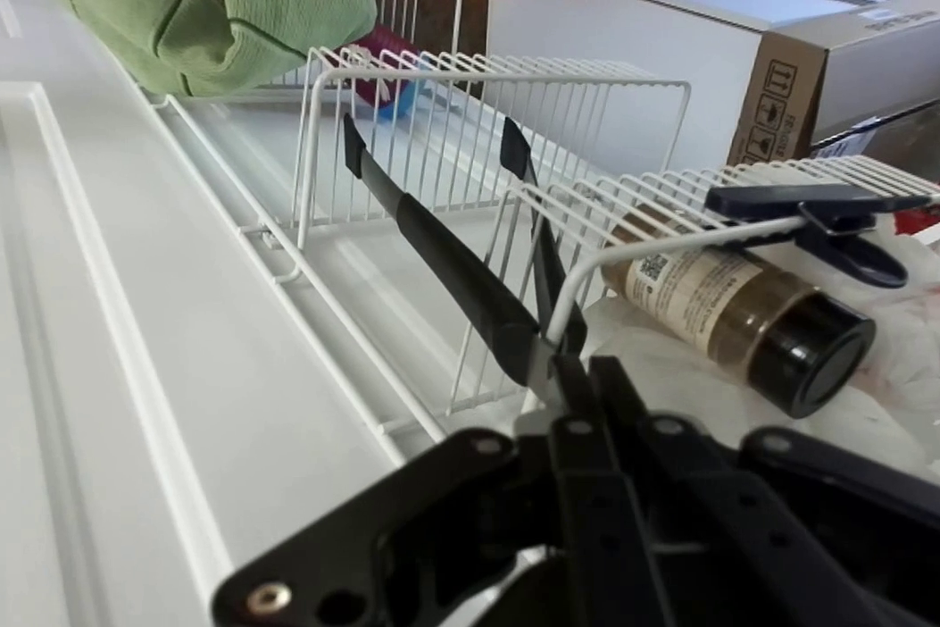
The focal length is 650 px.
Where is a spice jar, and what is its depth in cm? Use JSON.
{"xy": [778, 333], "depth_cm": 23.4}
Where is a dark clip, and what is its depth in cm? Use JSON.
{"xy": [838, 206], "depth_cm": 23.8}
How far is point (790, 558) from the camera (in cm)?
8.4
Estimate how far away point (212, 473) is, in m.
0.254
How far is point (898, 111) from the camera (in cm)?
112.6
